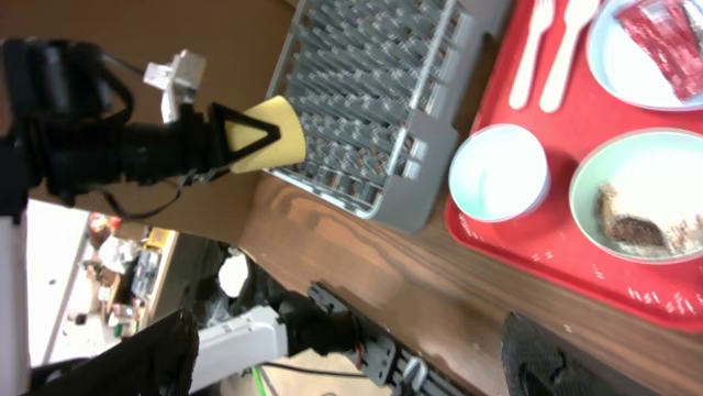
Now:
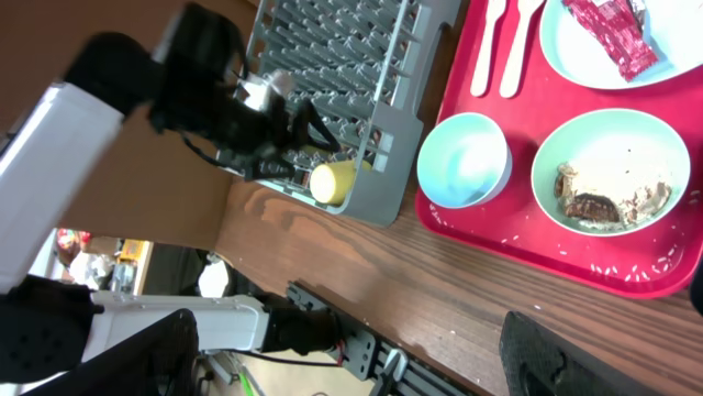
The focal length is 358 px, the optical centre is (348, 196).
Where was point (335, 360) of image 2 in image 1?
[353, 364]
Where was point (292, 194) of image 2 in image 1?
[321, 194]
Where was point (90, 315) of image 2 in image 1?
moved
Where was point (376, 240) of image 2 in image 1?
[402, 247]
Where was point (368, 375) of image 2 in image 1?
[386, 381]
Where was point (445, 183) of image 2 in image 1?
[477, 194]
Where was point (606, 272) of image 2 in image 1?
[646, 298]
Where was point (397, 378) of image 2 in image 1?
[415, 388]
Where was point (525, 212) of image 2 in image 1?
[560, 230]
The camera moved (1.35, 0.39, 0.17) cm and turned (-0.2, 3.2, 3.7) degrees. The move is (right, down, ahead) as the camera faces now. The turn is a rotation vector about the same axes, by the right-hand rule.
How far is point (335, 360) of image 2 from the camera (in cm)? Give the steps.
Same point in image 1: (353, 364)
Lens distortion: small
Corrected for the turn = (353, 364) rotated by (0.2, -3.2, -3.7) degrees = (344, 362)
Disparity in x = 344 − 335 = 9 px, too small to triangulate
Depth ≈ 53.6 cm
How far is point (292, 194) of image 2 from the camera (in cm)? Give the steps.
Same point in image 1: (321, 194)
Lens distortion: small
Corrected for the turn = (321, 194) rotated by (0.2, -3.2, -3.7) degrees = (301, 195)
Disparity in x = 301 − 292 = 9 px, too small to triangulate
Depth ≈ 58.1 cm
